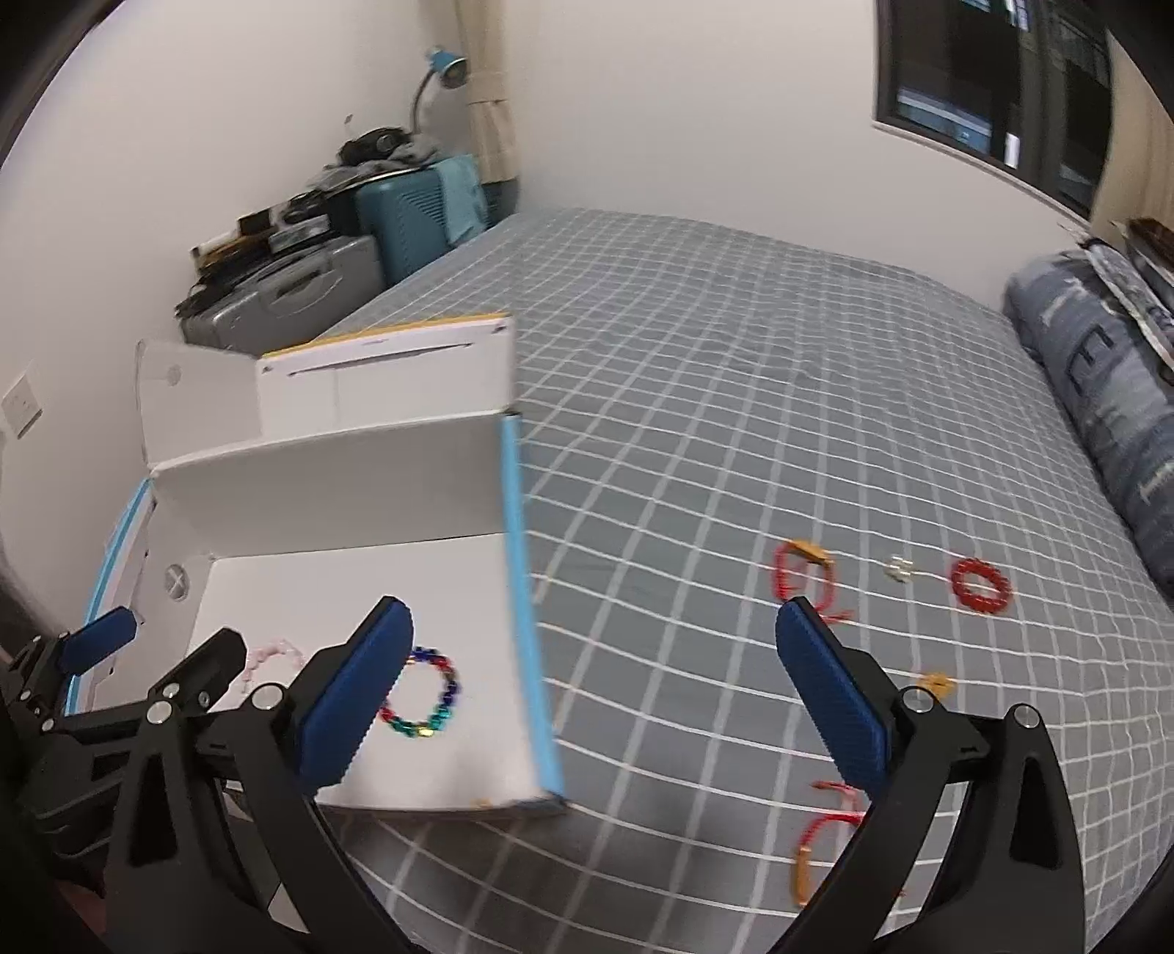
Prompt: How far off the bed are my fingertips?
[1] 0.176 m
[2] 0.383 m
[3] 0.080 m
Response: [1] 0.176 m

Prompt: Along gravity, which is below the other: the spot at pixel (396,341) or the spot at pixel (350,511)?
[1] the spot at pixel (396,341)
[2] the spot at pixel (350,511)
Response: [2] the spot at pixel (350,511)

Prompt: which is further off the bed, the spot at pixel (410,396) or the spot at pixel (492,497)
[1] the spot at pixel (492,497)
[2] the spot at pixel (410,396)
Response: [1] the spot at pixel (492,497)

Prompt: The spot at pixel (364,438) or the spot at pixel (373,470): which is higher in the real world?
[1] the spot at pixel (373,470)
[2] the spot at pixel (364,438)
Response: [2] the spot at pixel (364,438)

